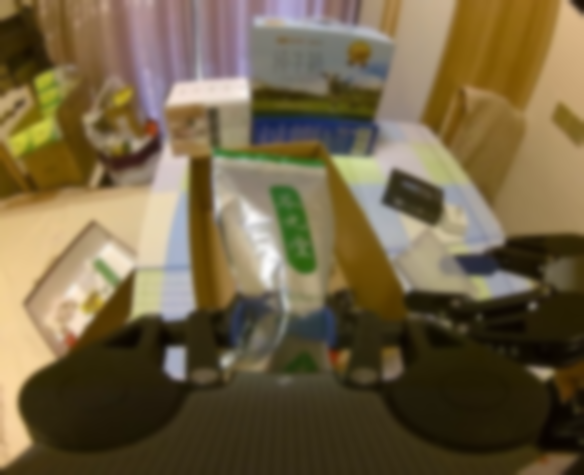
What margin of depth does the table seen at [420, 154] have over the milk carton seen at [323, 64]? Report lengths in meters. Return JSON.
{"estimate_m": 0.223}
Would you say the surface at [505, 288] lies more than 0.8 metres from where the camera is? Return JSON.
{"estimate": false}
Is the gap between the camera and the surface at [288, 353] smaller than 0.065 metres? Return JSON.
{"estimate": false}
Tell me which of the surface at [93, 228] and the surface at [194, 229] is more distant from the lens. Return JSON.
{"estimate": "surface at [93, 228]"}
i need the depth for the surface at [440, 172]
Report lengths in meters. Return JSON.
{"estimate_m": 0.619}
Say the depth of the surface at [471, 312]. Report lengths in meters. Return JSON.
{"estimate_m": 0.127}
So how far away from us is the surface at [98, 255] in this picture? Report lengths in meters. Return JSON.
{"estimate_m": 0.643}
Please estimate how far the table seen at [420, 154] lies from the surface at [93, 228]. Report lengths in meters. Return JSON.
{"estimate_m": 0.936}
